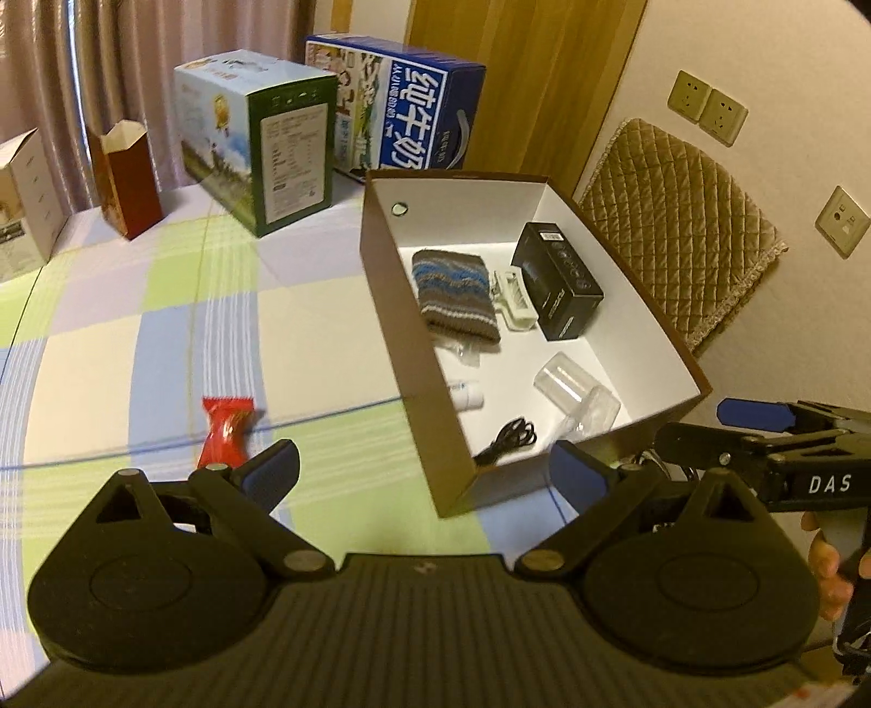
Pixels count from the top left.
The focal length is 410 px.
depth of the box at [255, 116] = 360 mm
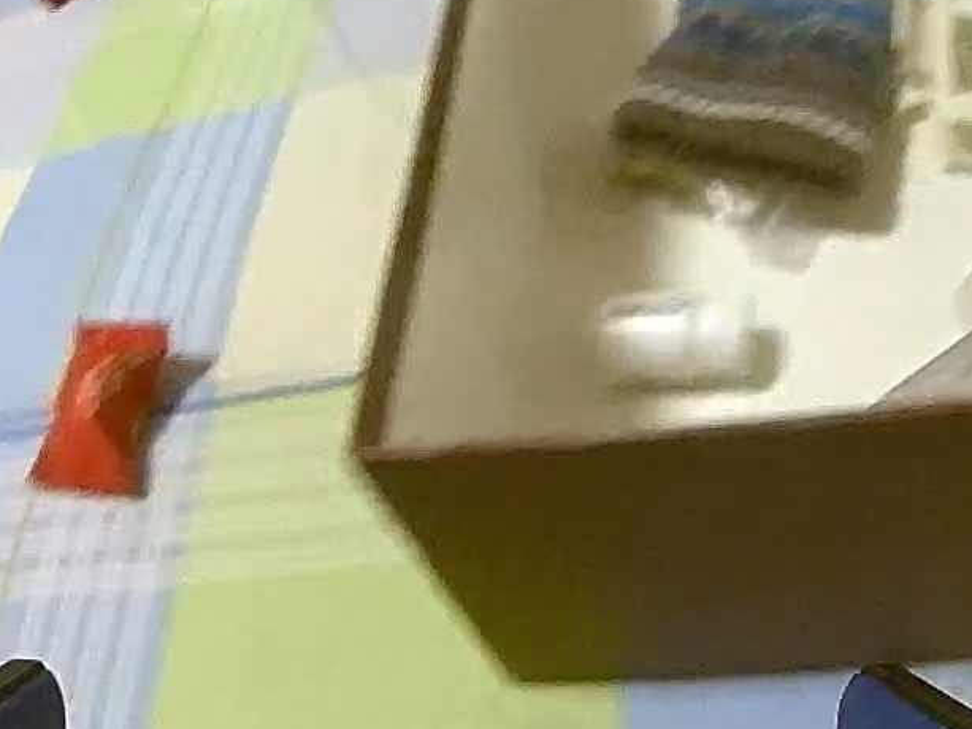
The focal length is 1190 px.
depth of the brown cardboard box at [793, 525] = 236 mm
